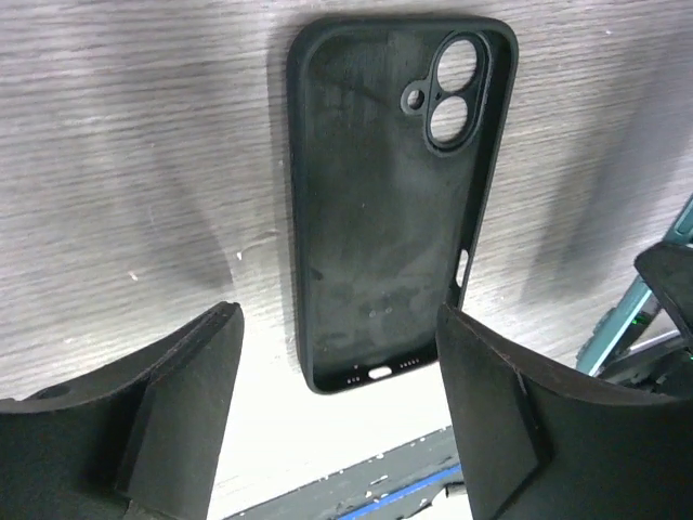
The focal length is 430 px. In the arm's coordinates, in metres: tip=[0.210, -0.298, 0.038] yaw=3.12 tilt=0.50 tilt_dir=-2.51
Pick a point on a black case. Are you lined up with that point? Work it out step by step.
Black case: pixel (391, 199)
Where the gripper would land: (316, 282)
Offset right in the picture ≈ 0.030 m
Offset up in the picture ≈ 0.029 m
Picture right, in the arm's axes = (cos(yaw), sin(yaw)) = (cos(3.12), sin(3.12)) = (-1.000, 0.022)
Picture up, in the arm's axes = (-sin(yaw), cos(yaw)) = (-0.022, -1.000)
Move = offset right × picture right + offset up × picture up = 0.030 × (-1.000, 0.022) + 0.029 × (-0.022, -1.000) = (-0.031, -0.028) m
New position = tip + move = (0.210, -0.298) + (-0.031, -0.028) = (0.179, -0.326) m
Length of the move = √((-0.031)² + (-0.028)²) = 0.042 m
Lined up (within 0.02 m)? 0.042 ≥ 0.02, so no
